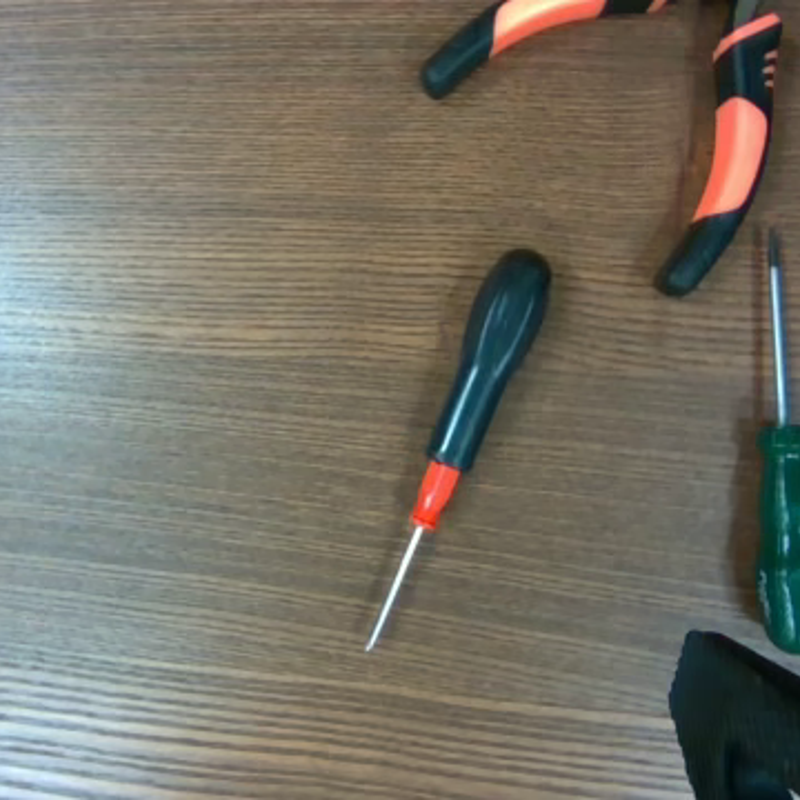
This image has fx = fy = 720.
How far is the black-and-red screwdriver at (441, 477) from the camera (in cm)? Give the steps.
True size: about 14.8 cm
Opposite edges: (374, 645), (532, 251)
Size in the image = sqrt((532 - 374)^2 + (645 - 251)^2) = 424 px
Distance = focal length * true size / size in the image = 720 * 14.8 / 424 = 25.1 cm
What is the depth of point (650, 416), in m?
0.247
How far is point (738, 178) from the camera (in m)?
0.226
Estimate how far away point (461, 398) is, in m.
0.241
